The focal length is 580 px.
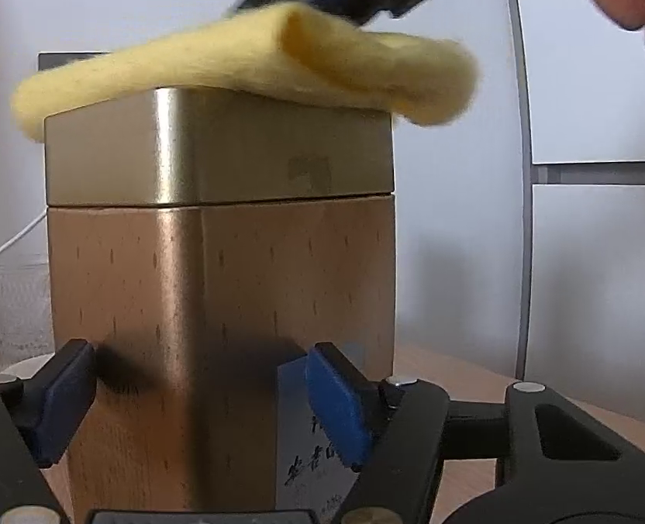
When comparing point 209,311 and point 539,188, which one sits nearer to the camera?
point 209,311

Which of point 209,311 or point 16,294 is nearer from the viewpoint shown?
point 209,311

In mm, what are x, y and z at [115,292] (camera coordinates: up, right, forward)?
(-7, -47, 129)

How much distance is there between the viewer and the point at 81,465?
14.5cm

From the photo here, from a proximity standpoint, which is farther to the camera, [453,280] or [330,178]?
[453,280]

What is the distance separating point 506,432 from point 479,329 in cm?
81.3

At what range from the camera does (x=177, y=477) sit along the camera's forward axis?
4.96 inches

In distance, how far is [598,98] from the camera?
0.682 metres

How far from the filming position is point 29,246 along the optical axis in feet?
1.884

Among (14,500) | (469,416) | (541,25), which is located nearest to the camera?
(14,500)

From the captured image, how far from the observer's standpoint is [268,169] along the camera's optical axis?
0.133 metres

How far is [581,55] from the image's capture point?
0.692 metres

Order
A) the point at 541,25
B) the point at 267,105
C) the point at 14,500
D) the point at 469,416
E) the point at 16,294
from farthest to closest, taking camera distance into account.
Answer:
1. the point at 541,25
2. the point at 16,294
3. the point at 267,105
4. the point at 469,416
5. the point at 14,500

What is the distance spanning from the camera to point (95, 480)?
0.142m

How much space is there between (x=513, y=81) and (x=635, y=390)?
0.470 meters

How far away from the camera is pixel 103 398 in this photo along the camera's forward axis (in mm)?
136

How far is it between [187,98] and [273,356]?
0.063m

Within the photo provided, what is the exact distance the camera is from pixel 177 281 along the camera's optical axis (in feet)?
0.393

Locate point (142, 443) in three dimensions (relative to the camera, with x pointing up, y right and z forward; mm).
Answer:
(-43, -41, 130)

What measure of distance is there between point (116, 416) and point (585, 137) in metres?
0.727

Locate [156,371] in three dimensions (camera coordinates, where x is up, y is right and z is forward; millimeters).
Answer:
(-24, -35, 125)

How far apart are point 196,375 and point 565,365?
76.4 cm

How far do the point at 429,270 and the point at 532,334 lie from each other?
0.610ft
